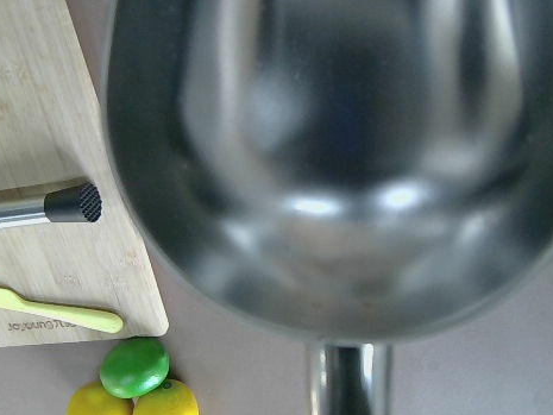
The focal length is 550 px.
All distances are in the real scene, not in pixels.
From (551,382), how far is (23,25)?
54.6 centimetres

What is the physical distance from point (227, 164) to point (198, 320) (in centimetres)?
38.7

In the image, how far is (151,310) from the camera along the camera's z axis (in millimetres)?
510

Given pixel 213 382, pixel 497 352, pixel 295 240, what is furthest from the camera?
pixel 213 382

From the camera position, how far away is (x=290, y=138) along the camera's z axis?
0.527 feet

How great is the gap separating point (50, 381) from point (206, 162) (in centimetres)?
51.3

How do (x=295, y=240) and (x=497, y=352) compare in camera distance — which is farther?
(x=497, y=352)

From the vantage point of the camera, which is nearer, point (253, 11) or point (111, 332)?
point (253, 11)

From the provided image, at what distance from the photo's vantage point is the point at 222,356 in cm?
54.5

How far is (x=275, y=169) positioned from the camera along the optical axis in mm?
160

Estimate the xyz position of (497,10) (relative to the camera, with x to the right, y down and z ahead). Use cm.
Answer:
(7.1, -6.3, 17.4)

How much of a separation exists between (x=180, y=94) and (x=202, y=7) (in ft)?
0.093

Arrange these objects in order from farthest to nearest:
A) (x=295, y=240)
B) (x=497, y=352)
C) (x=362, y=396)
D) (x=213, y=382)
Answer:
(x=213, y=382)
(x=497, y=352)
(x=295, y=240)
(x=362, y=396)

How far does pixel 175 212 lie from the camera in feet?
0.545

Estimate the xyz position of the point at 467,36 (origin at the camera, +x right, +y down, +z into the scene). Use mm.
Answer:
(60, -53, 170)

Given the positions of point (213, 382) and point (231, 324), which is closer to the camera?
point (231, 324)

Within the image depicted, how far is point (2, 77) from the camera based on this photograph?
42.2cm

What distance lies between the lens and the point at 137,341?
1.708ft

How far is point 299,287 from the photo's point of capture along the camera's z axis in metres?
0.149

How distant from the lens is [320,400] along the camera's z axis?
12.9 centimetres

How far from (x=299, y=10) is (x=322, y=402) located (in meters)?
0.111

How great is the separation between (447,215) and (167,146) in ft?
0.288

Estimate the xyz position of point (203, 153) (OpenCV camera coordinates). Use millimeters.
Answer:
(-22, -16, 169)
